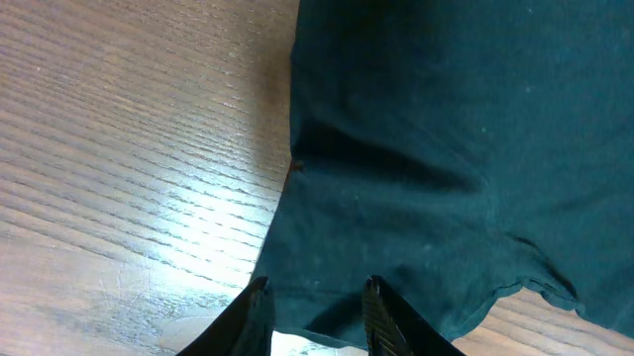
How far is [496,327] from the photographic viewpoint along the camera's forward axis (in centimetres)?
20.3

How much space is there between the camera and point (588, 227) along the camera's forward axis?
19.5 centimetres

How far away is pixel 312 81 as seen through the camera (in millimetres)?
157

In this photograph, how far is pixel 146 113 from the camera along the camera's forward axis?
0.495 feet

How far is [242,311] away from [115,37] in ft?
0.456

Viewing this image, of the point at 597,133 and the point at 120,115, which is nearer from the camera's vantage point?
the point at 120,115

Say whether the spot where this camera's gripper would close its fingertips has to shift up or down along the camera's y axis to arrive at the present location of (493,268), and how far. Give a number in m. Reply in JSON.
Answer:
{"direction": "down", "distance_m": 0.020}

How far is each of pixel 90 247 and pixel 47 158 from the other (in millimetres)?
47

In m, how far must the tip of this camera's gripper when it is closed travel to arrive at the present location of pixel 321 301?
0.094

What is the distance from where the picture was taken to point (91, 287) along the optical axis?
6.51 inches

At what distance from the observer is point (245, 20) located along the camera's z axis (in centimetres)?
14.8

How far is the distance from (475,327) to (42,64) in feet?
0.879

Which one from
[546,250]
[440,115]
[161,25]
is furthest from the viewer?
[546,250]

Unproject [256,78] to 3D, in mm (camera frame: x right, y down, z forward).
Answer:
(-30, -48, 154)

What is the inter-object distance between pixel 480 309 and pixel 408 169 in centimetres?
10.1

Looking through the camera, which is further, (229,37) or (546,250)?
(546,250)

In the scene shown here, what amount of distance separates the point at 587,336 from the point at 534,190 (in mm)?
118

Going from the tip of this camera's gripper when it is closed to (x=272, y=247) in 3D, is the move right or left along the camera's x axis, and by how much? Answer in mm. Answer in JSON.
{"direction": "left", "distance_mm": 24}

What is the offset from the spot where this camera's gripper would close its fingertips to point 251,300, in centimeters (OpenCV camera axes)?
(-1.5, -0.5, -2.0)

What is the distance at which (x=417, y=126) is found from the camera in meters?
0.169

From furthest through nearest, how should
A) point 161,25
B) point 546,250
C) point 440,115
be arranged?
point 546,250 → point 440,115 → point 161,25

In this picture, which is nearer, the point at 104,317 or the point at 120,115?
the point at 120,115

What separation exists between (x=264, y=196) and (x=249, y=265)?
0.130ft

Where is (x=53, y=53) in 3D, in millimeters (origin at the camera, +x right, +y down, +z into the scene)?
(-117, -55, 141)

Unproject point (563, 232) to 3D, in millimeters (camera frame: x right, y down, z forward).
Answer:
(148, 33, 193)

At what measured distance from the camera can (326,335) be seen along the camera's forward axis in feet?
0.612

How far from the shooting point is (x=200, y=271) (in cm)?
17.1
